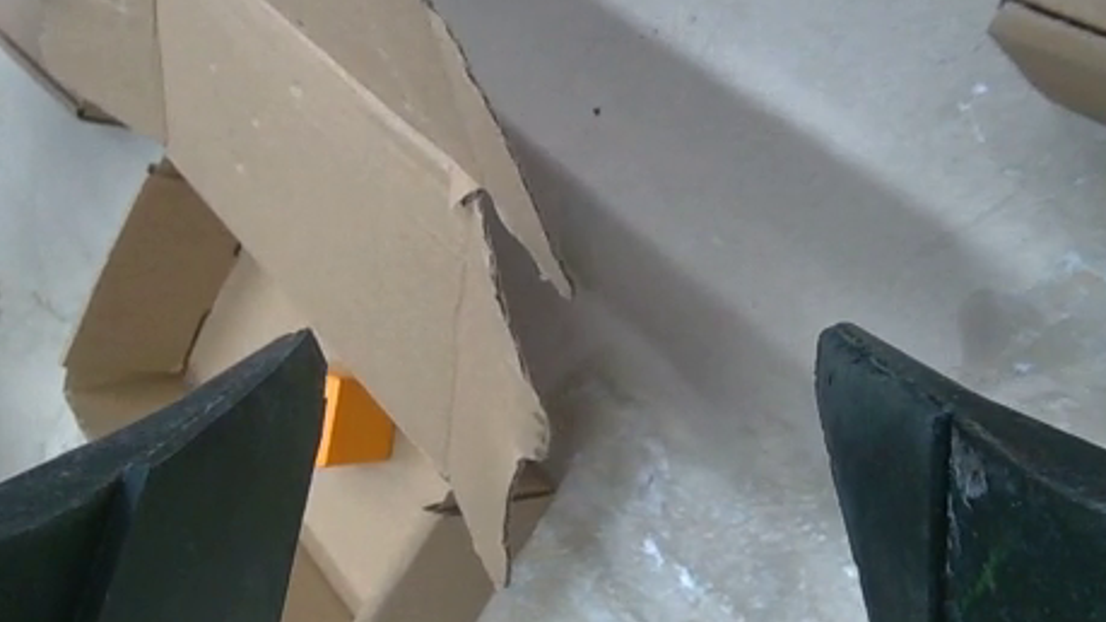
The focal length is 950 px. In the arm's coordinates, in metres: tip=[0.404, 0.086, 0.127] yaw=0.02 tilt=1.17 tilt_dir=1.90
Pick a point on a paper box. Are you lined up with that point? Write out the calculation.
Paper box: pixel (391, 582)
Spot straight below the gripper: (828, 369)
Offset right in the picture ~ -0.102 m
Offset up in the picture ~ -0.054 m
Picture right, in the arm's axes = (cos(yaw), sin(yaw)) = (cos(0.02), sin(0.02)) = (1.000, 0.020)
Picture up, in the arm's axes = (-sin(yaw), cos(yaw)) = (-0.020, 1.000)
Move = offset right * picture right + offset up * picture up = -0.102 * (1.000, 0.020) + (-0.054) * (-0.020, 1.000) = (-0.101, -0.056) m
Target = tip + move = (0.404, 0.086) + (-0.101, -0.056) = (0.303, 0.030) m
Length of the move = sqrt((-0.101)**2 + (-0.056)**2) = 0.115 m
Lined up (within 0.02 m)? 0.115 >= 0.02, so no
